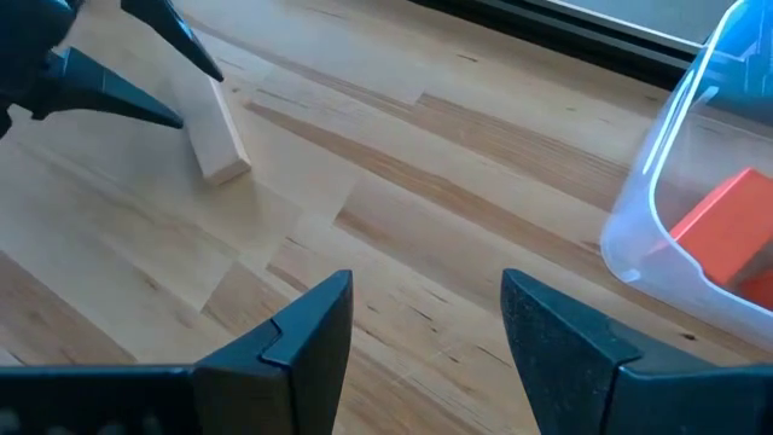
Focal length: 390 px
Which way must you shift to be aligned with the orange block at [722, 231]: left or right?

Right.

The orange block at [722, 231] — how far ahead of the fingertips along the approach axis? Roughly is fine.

8 centimeters.

